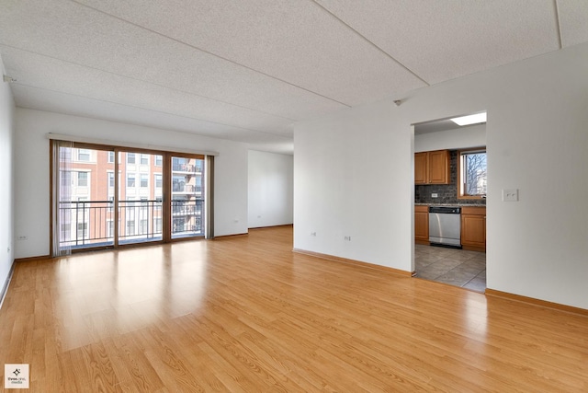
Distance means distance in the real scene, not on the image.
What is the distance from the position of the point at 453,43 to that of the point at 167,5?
2566mm

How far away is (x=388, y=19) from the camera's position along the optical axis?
2.21 m

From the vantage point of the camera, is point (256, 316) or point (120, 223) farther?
point (120, 223)

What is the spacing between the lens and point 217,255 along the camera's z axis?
5105 mm

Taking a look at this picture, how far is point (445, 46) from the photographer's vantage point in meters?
2.60

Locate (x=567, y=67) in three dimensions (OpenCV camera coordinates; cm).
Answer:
(272, -128, 263)

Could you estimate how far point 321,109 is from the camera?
454 cm

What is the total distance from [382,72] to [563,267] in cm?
277

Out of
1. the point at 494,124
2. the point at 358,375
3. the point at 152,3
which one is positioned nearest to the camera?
the point at 358,375

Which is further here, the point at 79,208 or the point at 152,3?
the point at 79,208

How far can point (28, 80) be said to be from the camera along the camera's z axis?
339 centimetres

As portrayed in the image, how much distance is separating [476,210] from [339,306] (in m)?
4.25

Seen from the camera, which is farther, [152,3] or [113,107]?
[113,107]

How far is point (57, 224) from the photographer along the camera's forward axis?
15.8 ft

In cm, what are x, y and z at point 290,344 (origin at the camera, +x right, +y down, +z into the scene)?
(-2, 114, 203)

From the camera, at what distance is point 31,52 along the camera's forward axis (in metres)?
2.73

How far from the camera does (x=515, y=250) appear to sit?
9.57 ft

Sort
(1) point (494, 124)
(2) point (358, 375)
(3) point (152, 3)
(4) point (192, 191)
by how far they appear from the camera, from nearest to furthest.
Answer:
1. (2) point (358, 375)
2. (3) point (152, 3)
3. (1) point (494, 124)
4. (4) point (192, 191)

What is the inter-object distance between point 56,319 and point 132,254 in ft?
9.29

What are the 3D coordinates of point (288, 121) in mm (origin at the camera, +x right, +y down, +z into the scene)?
(-119, -1507, 5293)

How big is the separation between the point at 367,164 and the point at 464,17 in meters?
2.32

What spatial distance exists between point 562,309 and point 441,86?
278 cm

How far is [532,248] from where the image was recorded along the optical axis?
2.82 meters
